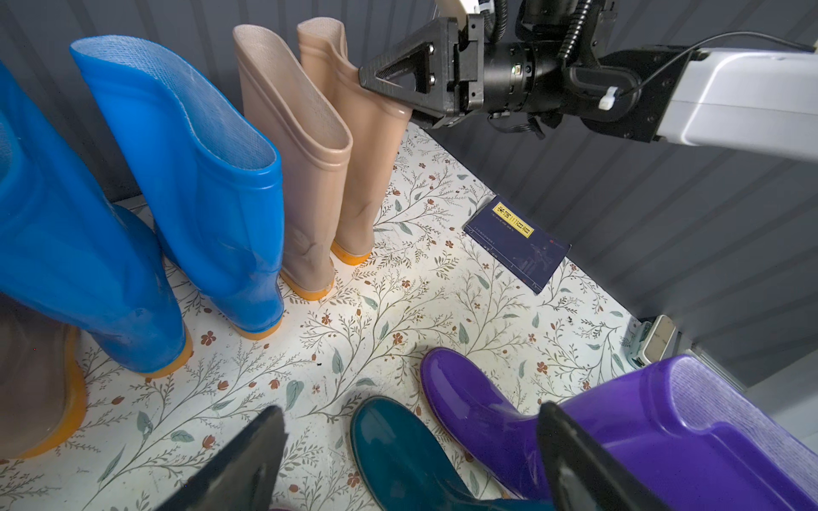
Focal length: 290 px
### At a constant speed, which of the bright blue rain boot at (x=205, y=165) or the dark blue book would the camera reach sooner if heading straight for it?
the bright blue rain boot

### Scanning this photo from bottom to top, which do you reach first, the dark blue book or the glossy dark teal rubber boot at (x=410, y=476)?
the glossy dark teal rubber boot

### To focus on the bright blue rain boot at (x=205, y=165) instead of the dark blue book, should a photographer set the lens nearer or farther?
nearer

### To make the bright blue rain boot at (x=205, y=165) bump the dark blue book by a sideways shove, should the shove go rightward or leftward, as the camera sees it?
rightward

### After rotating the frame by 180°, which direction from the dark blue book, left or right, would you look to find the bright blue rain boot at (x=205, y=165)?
right

